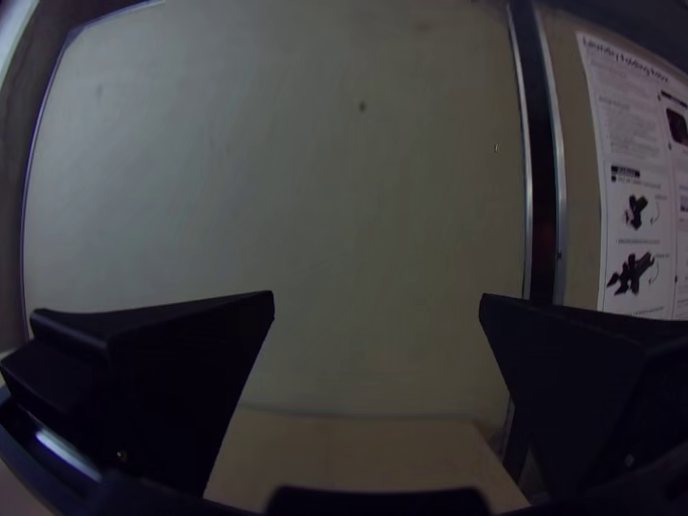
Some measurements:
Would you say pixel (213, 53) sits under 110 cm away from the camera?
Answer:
yes
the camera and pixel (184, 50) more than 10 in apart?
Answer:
yes
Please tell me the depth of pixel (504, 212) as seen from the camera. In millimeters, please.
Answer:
634
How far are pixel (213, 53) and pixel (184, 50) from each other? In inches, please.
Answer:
3.9
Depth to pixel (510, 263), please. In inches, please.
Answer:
25.0
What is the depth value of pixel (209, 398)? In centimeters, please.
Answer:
7.3
